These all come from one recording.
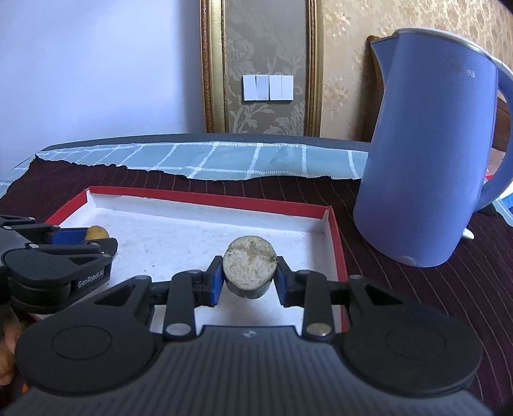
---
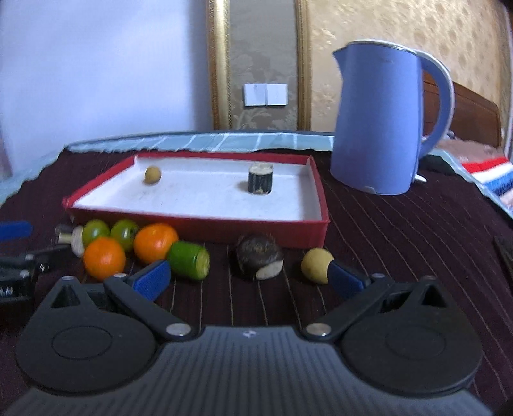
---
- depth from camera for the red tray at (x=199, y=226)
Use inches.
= 8.8
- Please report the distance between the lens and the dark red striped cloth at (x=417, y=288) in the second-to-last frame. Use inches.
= 7.0
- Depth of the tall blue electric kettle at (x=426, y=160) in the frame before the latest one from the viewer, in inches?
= 6.5
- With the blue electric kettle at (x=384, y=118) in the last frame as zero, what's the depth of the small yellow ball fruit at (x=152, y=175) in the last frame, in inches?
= 3.0
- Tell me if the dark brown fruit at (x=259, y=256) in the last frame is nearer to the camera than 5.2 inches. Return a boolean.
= False
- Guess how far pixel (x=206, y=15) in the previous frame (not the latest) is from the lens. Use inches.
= 22.3
